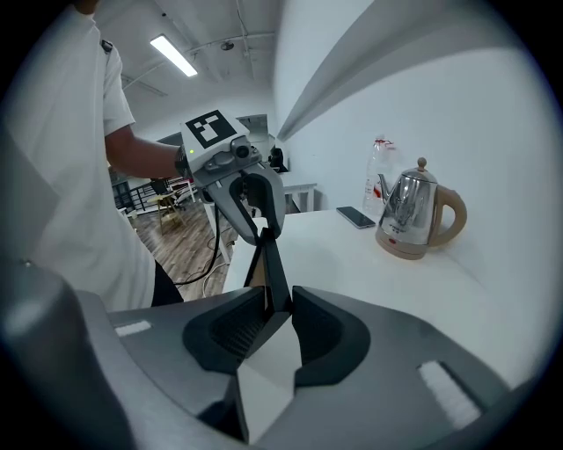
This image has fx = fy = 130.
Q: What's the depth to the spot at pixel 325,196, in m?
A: Maybe 1.100 m.
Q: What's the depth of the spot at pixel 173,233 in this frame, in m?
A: Roughly 2.095 m.
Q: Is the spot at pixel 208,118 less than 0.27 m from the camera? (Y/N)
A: Y
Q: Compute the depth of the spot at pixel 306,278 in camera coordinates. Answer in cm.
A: The camera is 26.4 cm from the spot at pixel 306,278.
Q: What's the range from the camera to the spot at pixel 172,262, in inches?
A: The camera is 56.5 in from the spot at pixel 172,262.
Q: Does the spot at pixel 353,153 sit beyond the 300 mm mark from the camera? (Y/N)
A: Y
